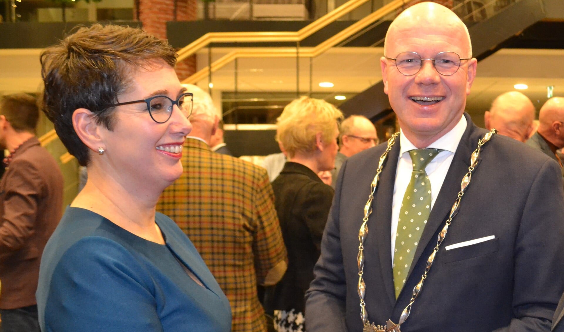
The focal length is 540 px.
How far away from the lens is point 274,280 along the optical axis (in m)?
2.67

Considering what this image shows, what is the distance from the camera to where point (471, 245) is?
56.1 inches

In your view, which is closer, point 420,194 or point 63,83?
point 63,83

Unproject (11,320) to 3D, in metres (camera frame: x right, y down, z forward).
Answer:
(-1.40, 0.80, 2.80)

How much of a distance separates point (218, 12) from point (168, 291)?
9.11 m

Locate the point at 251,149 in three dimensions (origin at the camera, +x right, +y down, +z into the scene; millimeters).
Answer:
(-377, -202, 6609)

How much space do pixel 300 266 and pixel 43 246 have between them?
54.8 inches

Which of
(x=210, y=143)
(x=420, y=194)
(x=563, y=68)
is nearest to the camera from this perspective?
(x=420, y=194)

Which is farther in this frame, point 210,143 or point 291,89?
point 291,89

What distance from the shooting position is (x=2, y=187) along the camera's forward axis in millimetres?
2912

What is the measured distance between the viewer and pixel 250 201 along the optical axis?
98.3 inches

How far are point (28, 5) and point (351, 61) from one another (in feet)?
19.4

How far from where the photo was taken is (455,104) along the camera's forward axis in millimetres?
1570

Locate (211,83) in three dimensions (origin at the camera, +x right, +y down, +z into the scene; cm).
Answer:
(-89, -104, 687)

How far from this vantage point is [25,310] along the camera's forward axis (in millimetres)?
2814

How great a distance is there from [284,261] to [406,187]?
120 cm

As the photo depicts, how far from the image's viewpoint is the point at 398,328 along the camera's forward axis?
1461mm

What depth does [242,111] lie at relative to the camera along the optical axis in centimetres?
705

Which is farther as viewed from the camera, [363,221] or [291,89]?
[291,89]

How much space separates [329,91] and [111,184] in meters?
6.40

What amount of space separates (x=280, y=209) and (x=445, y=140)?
4.65 feet

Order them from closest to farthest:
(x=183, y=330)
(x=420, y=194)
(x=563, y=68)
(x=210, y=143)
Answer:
(x=183, y=330) < (x=420, y=194) < (x=210, y=143) < (x=563, y=68)

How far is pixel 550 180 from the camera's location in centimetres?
142
